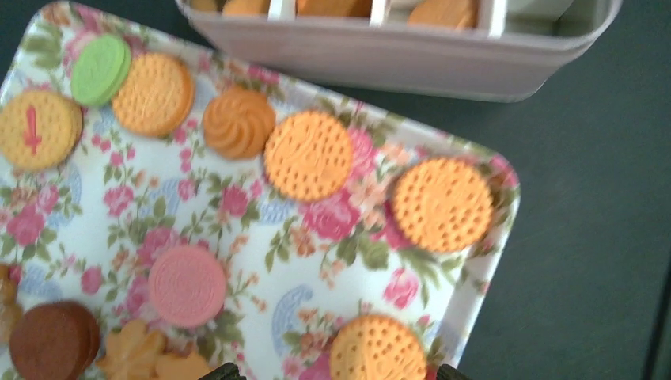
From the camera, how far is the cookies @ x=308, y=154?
Estimated at 0.180 meters.
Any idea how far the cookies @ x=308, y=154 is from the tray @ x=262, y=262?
I'd say 0.064 meters.
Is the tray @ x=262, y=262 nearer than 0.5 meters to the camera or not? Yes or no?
Yes
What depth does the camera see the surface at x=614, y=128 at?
The depth is 0.174 meters.
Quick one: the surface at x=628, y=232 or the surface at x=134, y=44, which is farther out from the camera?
I'd go with the surface at x=134, y=44.
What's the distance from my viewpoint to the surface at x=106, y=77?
I'd say 0.192 meters.
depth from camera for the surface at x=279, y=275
Somewhere near 0.188 meters.
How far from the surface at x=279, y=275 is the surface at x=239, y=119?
Straight line: 0.087 meters.
